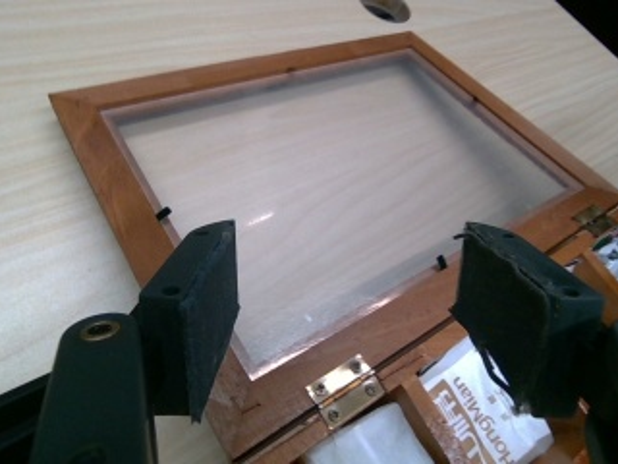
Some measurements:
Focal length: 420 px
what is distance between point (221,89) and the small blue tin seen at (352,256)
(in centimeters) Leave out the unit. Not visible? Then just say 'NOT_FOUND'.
NOT_FOUND
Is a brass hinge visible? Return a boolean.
true
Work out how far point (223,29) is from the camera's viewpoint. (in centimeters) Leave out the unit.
29.1
